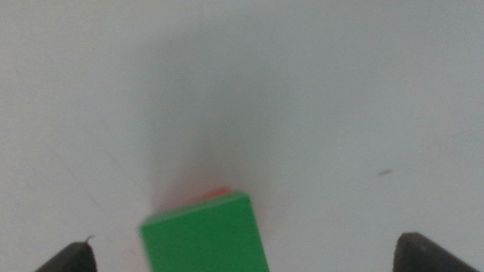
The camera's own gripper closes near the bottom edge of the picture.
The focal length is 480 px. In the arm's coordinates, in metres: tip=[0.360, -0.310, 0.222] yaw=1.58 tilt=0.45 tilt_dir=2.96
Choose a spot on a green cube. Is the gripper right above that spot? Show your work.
Green cube: at (208, 262)
Spot straight below the gripper: (225, 232)
Error right in the image ≈ -0.008 m
Error up in the image ≈ -0.012 m
Image right, in the arm's axes = (cos(yaw), sin(yaw)) = (cos(1.58), sin(1.58)) = (-0.009, 1.000)
Image up, in the arm's axes = (-sin(yaw), cos(yaw)) = (-1.000, -0.009)
Move = error right * image right + error up * image up = -0.008 * (-0.009, 1.000) + (-0.012) * (-1.000, -0.009) = (0.012, -0.008) m
New position = tip + move = (0.360, -0.310) + (0.012, -0.008) = (0.372, -0.318) m
Distance to move = sqrt(0.012^2 + (-0.008)^2) = 0.014 m
Lined up (within 0.02 m)? 0.014 < 0.02, so yes
